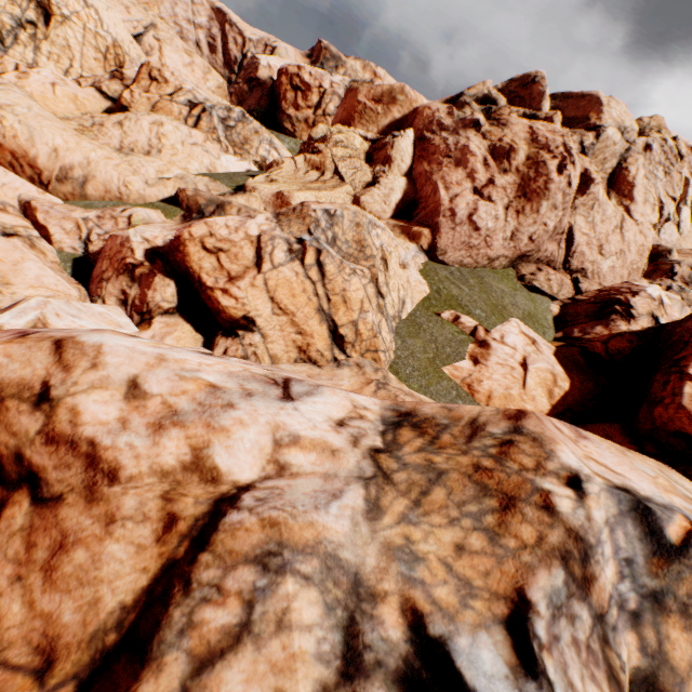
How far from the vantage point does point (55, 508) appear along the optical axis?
296 centimetres

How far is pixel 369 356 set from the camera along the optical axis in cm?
928

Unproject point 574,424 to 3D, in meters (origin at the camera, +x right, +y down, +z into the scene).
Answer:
(6.78, 2.32, 10.26)

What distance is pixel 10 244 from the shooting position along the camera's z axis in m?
8.20

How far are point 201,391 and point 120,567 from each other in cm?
151

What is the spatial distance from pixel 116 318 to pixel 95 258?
10.2 feet

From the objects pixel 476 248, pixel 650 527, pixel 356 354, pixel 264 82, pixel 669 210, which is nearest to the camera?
pixel 650 527

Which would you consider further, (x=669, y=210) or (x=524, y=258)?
(x=669, y=210)

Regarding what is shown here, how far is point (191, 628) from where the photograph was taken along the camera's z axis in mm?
2447

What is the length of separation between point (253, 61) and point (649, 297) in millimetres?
83994

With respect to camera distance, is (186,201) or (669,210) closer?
(186,201)

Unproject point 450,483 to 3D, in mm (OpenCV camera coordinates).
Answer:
(1030, 1360, 3414)

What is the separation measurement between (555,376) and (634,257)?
10703 mm

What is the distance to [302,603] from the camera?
2.43 meters

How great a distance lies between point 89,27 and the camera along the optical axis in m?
33.8

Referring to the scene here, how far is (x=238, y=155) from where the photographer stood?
27.8 meters

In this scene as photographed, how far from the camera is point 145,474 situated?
3.14 m

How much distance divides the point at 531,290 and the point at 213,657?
14153 millimetres

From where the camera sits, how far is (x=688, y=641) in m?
2.96

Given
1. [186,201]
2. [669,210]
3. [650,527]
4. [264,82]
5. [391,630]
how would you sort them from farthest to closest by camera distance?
[264,82] > [669,210] > [186,201] > [650,527] > [391,630]

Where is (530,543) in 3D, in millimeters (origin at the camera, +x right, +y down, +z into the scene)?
(1554, 1663, 2916)

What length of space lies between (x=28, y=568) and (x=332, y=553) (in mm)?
2482

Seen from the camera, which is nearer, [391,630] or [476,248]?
[391,630]
